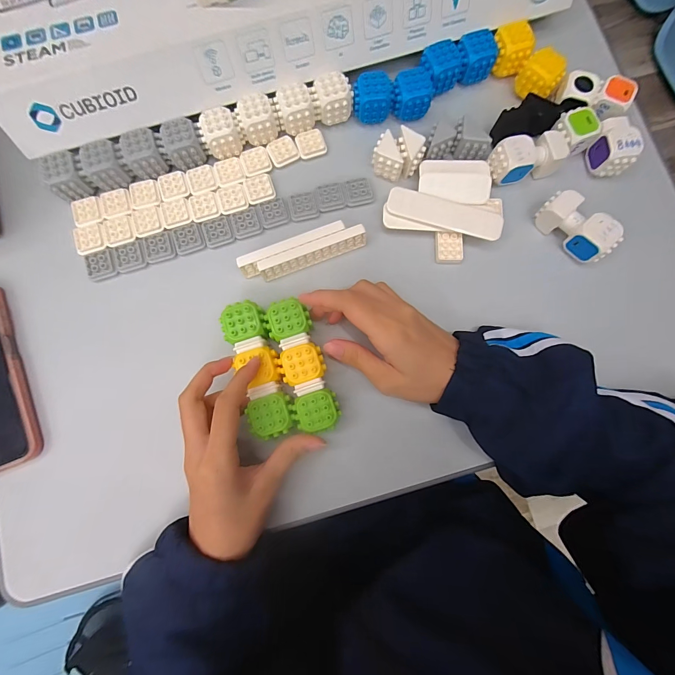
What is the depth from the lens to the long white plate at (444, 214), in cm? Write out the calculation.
Edge pixels: (387, 201), (503, 227)
Real size parallel to the image plane ≈ 10.9 cm
Size in pixels = √((503 - 387)² + (227 - 201)²) = 119 px
Focal length ≈ 330 px
Distance from the camera = focal length · real size / size in pixels = 330 · 10.9 / 119 = 30.2 cm
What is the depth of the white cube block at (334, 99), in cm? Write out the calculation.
Edge pixels: (333, 72), (333, 125)
Real size parallel to the image plane ≈ 5.2 cm
Size in pixels = 125 - 72 = 53 px
Distance from the camera = focal length · real size / size in pixels = 330 · 5.2 / 53 = 32.4 cm
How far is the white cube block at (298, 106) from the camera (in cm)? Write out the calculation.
Edge pixels: (288, 85), (302, 132)
Real size parallel to the image plane ≈ 4.8 cm
Size in pixels = √((302 - 288)² + (132 - 85)²) = 49 px
Distance from the camera = focal length · real size / size in pixels = 330 · 4.8 / 49 = 32.3 cm
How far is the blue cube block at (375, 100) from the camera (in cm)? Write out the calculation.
Edge pixels: (373, 70), (373, 124)
Real size parallel to the image plane ≈ 5.3 cm
Size in pixels = 124 - 70 = 54 px
Distance from the camera = focal length · real size / size in pixels = 330 · 5.3 / 54 = 32.4 cm
